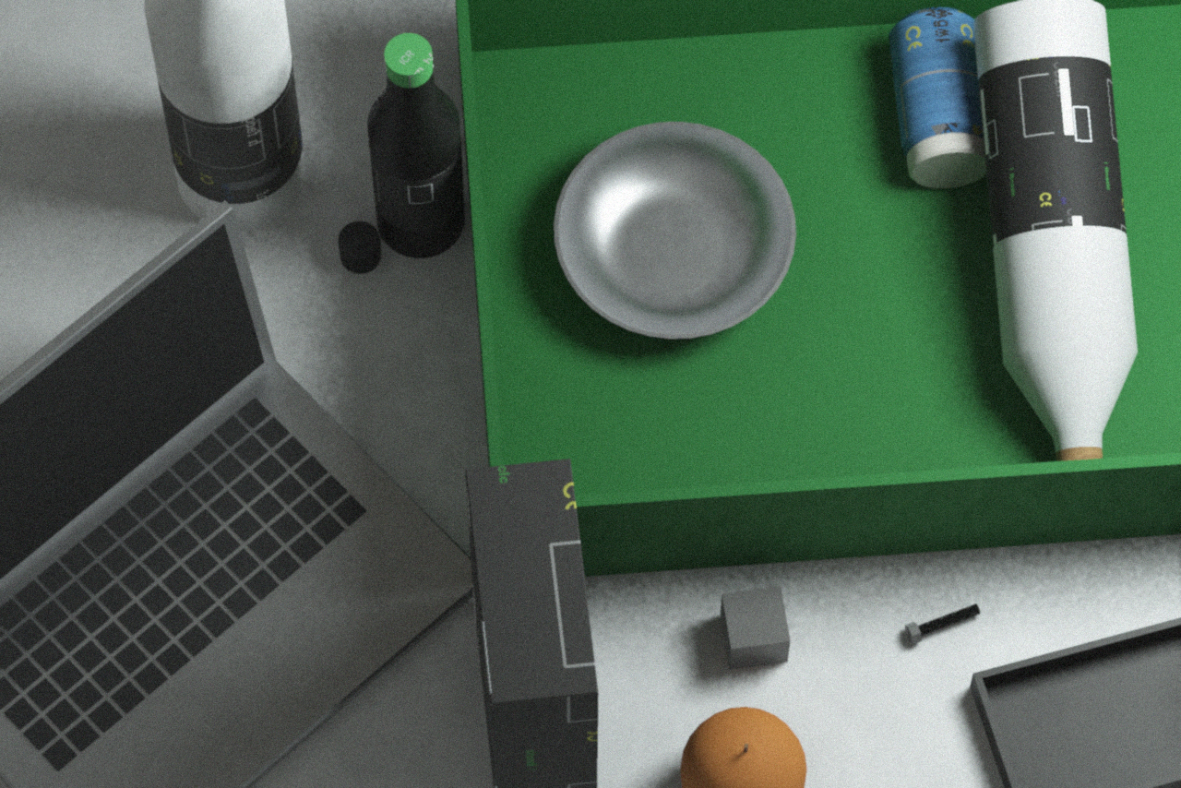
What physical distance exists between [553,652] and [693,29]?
1.903 ft

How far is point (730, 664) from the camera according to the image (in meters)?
2.683

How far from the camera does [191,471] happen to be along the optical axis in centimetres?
273.3

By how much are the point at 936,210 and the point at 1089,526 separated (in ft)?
0.844

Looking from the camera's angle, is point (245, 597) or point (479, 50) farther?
point (479, 50)

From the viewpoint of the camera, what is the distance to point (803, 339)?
9.136ft

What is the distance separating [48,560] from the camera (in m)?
2.708

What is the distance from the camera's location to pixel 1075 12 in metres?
2.739

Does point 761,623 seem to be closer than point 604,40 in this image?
Yes

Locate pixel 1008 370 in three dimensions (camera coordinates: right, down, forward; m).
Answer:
(0.274, -0.015, 2.737)

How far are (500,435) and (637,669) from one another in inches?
7.32

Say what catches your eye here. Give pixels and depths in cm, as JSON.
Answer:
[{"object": "jar", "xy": [938, 97], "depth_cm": 279.1}, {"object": "bolt", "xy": [939, 623], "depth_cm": 269.6}]

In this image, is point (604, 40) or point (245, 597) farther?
point (604, 40)

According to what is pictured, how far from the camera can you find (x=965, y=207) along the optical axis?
282.5cm

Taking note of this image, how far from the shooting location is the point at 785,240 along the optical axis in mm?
2783

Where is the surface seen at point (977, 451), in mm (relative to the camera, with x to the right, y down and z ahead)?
(255, 38, 2751)

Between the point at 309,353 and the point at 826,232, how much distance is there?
35.8cm

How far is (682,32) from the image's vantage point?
2.871 meters
